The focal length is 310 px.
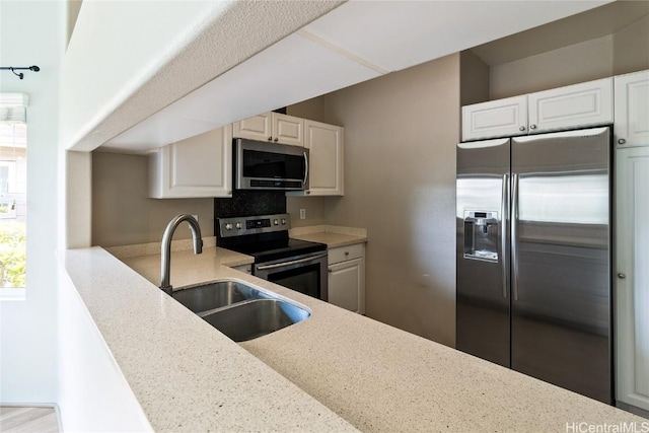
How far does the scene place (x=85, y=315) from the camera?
3.18ft

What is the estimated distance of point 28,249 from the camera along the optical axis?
230cm

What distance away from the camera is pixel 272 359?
843 millimetres

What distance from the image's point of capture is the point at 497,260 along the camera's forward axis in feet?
7.29

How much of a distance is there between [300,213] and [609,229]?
8.33 feet

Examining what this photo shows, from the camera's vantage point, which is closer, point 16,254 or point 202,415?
point 202,415

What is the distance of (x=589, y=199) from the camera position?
1846 mm

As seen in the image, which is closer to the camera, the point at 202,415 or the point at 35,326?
the point at 202,415

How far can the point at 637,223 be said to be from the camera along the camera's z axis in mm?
1777

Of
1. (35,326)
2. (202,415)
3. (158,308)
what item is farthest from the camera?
(35,326)

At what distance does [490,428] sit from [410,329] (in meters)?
2.47

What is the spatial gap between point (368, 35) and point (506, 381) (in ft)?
2.82

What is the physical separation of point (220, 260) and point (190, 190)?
1.86 ft

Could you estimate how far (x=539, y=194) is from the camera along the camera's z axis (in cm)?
202

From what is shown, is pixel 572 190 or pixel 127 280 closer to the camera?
pixel 127 280

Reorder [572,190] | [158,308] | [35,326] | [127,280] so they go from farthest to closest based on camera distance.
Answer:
[35,326] → [572,190] → [127,280] → [158,308]

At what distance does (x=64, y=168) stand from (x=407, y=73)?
9.03 ft

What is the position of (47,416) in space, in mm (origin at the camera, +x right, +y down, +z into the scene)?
(-2007, 1446, 2223)

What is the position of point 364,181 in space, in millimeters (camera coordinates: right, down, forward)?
(423, -375, 3246)

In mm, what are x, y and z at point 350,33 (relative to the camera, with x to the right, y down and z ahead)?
(58, -409, 688)

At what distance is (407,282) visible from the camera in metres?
2.89

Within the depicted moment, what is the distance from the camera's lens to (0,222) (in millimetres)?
2285

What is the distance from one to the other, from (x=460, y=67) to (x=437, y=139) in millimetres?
589
